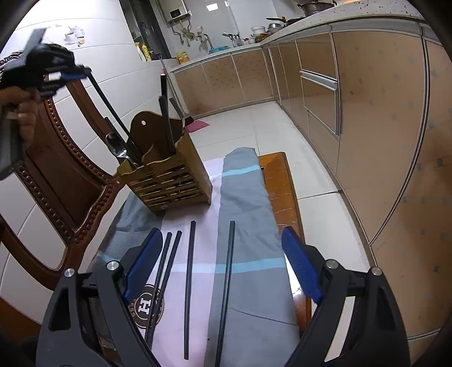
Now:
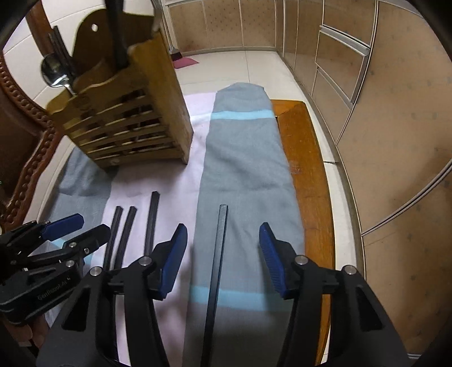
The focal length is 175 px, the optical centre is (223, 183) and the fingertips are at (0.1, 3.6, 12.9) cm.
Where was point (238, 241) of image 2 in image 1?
[241, 238]
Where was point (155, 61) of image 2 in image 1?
[187, 148]
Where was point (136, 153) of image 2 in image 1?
[179, 200]
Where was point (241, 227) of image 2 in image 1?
[242, 230]
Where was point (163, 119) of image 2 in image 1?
[195, 179]
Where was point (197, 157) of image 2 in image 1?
[216, 200]
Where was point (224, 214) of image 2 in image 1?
[233, 225]
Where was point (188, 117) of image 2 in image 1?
[208, 177]
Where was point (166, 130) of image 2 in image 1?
[197, 185]
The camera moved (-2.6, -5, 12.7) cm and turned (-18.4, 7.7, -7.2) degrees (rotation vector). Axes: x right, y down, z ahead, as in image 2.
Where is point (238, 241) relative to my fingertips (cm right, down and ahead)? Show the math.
Match in image 1: (241, 238)
Lens distortion: small
With the camera's turn undone = (241, 238) rotated by (18.4, -7.7, 7.2) degrees = (214, 180)
Disparity in y = 180 − 241 = -61 px
Pixels from centre = 180 − 183 = -3 px
Depth = (focal length × move down − pixels from centre × move ahead) ÷ disparity = (175 × (-5) − (-3) × 12.7) ÷ (-61) = (-875 − (-38.1)) ÷ (-61) = -836.9 ÷ (-61) = 13.7 cm
Right of the camera ≈ 1.2 cm
Down from the camera ≈ 4.8 cm
From the fingertips = (right, down, depth) − fingertips = (1.2, 4.8, 13.7) − (0.1, 3.6, 12.9) = (1.1, 1.2, 0.8) cm
If I closed now, would that point be between the fingertips? maybe
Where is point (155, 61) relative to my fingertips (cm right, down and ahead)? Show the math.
Match in image 1: (187, 148)
Lens distortion: too large to triangulate
Depth ≈ 11.0 cm
Right of the camera ≈ -5.6 cm
Down from the camera ≈ -10.0 cm
From the fingertips = (right, down, depth) − fingertips = (-5.6, -10.0, 11.0) − (0.1, 3.6, 12.9) = (-5.7, -13.6, -1.9) cm
If I closed now, would that point be between the fingertips? no
